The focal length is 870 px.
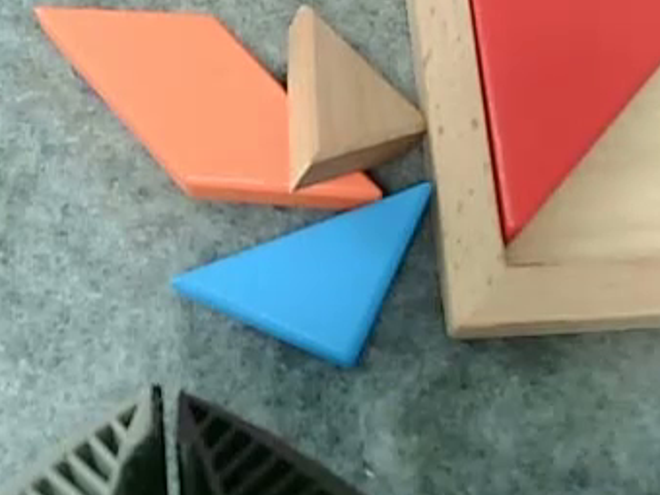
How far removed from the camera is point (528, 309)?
0.477 ft

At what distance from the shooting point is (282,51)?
6.70 inches

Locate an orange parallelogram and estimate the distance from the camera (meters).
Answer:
(191, 99), 0.158 meters

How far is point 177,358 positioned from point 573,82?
0.08 metres

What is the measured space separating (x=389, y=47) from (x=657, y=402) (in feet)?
0.26

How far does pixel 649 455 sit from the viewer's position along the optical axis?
14.9 centimetres

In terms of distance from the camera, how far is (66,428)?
15.0cm

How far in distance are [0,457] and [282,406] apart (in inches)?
1.98

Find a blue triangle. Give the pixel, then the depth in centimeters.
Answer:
[315,276], 14.7 centimeters

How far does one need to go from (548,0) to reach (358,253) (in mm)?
55

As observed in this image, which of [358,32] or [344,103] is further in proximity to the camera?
[358,32]

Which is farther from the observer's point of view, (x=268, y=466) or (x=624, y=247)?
(x=624, y=247)

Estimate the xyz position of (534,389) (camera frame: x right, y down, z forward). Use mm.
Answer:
(35, 24, 152)

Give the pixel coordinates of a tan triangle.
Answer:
(340,107)

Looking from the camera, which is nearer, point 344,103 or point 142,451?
point 142,451

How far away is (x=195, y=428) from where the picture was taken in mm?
117

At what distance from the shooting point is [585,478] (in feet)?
0.48

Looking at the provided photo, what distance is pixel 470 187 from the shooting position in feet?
0.50

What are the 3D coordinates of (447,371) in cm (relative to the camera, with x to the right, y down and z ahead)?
(2.0, 2.1, 15.3)

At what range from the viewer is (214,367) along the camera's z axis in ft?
0.50
